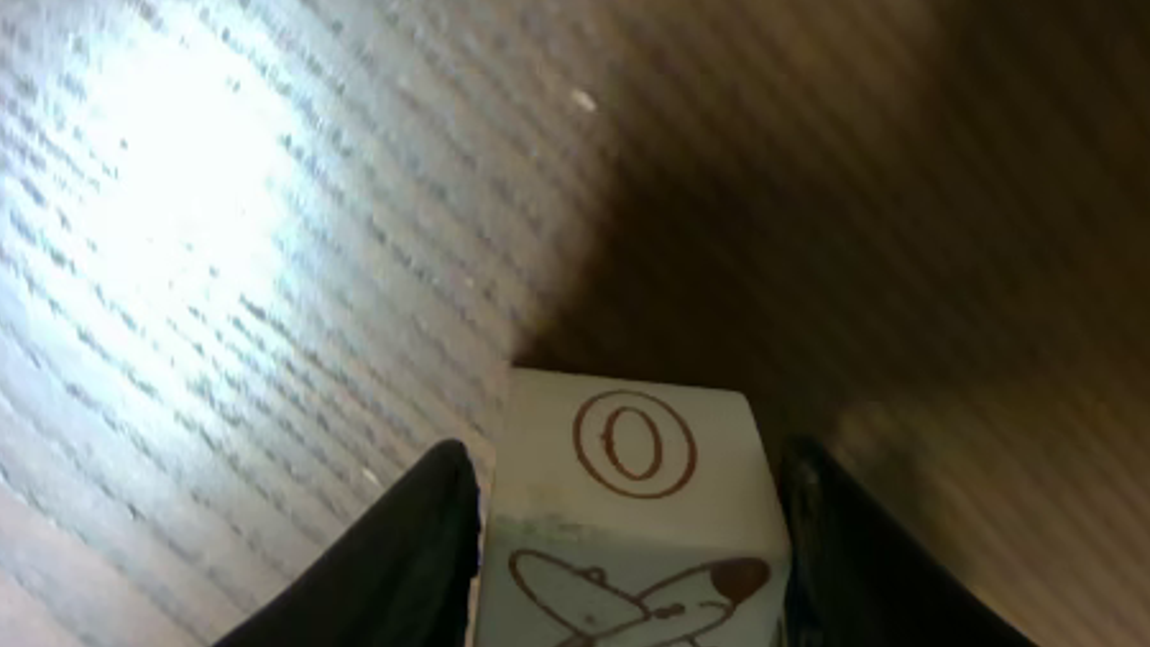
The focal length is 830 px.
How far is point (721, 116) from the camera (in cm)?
9.7
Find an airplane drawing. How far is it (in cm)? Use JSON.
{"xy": [637, 627], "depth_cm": 8.1}
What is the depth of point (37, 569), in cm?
11.4
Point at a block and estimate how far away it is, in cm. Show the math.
Position in the image: (637, 538)
Endpoints: (489, 517), (789, 546)
Size in the image = sqrt((789 - 489)^2 + (546 - 517)^2) = 301 px
True size ≈ 2.9 cm
Depth = focal length * true size / size in the image = 830 * 2.9 / 301 = 8.0 cm
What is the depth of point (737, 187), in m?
0.100
